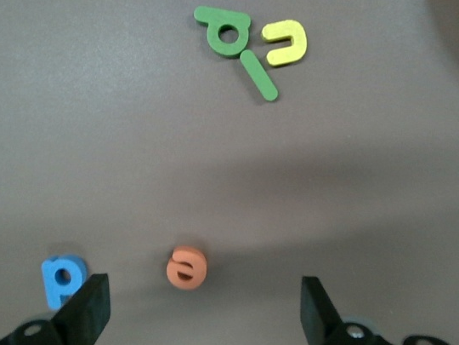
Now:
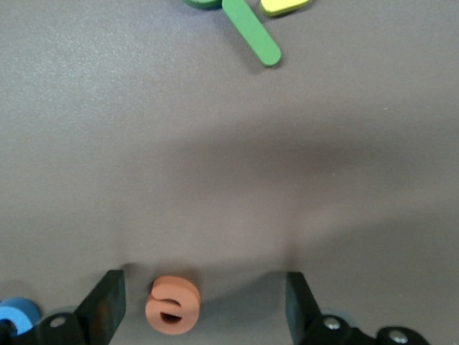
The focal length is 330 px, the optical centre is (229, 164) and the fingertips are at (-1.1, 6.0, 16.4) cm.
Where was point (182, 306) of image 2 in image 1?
[193, 268]
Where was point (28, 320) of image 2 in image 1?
[79, 271]
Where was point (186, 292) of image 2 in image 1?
[197, 258]
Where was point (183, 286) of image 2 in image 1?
[195, 254]
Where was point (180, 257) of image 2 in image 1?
[195, 233]
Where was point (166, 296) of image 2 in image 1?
[182, 260]
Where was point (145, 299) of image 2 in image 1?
[167, 261]
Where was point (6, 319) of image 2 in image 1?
[62, 269]
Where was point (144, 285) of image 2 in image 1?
[167, 252]
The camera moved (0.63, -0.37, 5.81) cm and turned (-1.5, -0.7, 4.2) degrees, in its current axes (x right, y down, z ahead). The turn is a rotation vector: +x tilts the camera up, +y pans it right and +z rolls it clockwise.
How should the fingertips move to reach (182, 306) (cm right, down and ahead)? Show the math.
Same point in image 1: (193, 268)
Lens distortion: small
Without the rotation = (193, 268) rotated by (1.5, 0.7, -4.2) degrees = (205, 261)
Shift in y = 261 - 306 = -45 px
Pixels from centre = 261 - 164 = 97 px
Depth = (focal length * move down - pixels from centre * move ahead) / shift = (330 * (-0.37) - 97 * 5.81) / (-45) = (-122.1 - 563.57) / (-45) = -685.67 / (-45) = 15.2 cm
Right of the camera = (x - centre x) * depth / focal length = (182 - 229) * 15.2 / 330 = -2.2 cm
Down from the camera = (y - centre y) * depth / focal length = (306 - 164) * 15.2 / 330 = 6.5 cm
Offset = (right, down, depth) - fingertips = (-2.2, 6.5, 15.2) - (-1.1, 6.0, 16.4) = (-1.1, 0.5, -1.2) cm
If I closed now, would that point be between the fingertips? yes
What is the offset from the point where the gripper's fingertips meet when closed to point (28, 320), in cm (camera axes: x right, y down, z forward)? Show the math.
Same point in image 1: (79, 271)
Lens distortion: small
Without the rotation = (79, 271) rotated by (1.5, 0.7, -4.2) degrees = (93, 271)
Shift in x = 93 - 28 = 65 px
Pixels from centre = 93 - 229 = -136 px
Depth = (focal length * move right - pixels from centre * move ahead) / shift = (330 * 0.63 - (-136) * 5.81) / 65 = (207.9 - (-790.16)) / 65 = 998.06 / 65 = 15.4 cm
Right of the camera: about -9.5 cm
Down from the camera: about 7.4 cm
Offset = (right, down, depth) - fingertips = (-9.5, 7.4, 15.4) - (-1.1, 6.0, 16.4) = (-8.4, 1.4, -1.0) cm
If I closed now, would that point be between the fingertips? no
